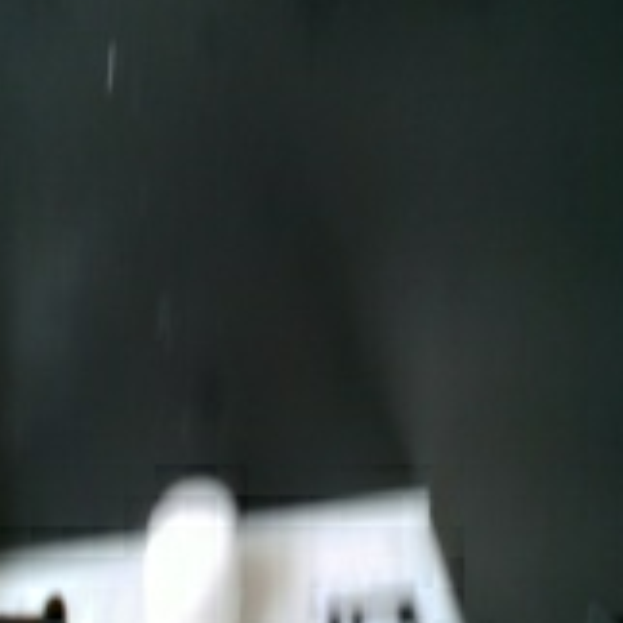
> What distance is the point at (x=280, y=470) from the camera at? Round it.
roughly 15 cm
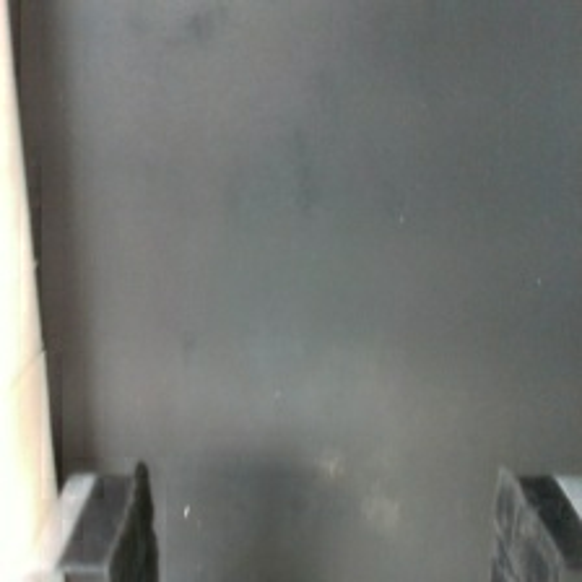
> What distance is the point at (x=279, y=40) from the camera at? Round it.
roughly 13 cm
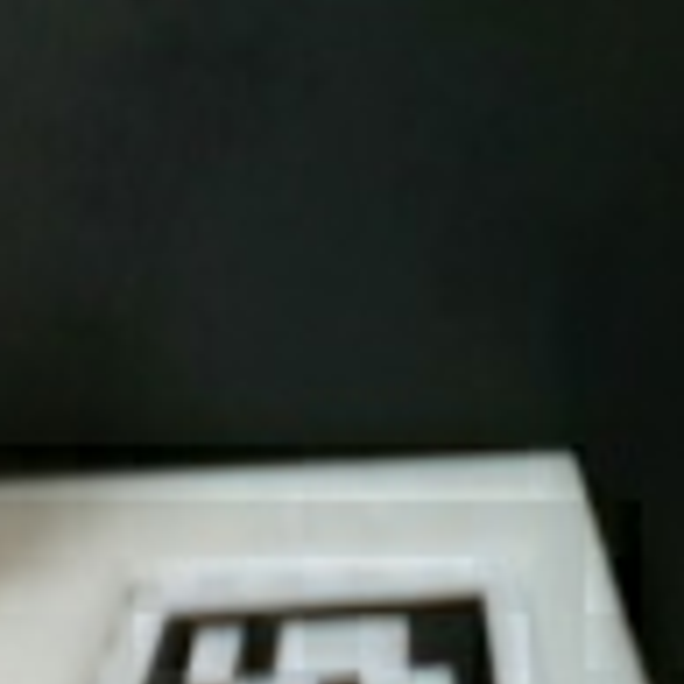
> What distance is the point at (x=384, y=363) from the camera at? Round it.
roughly 9 cm
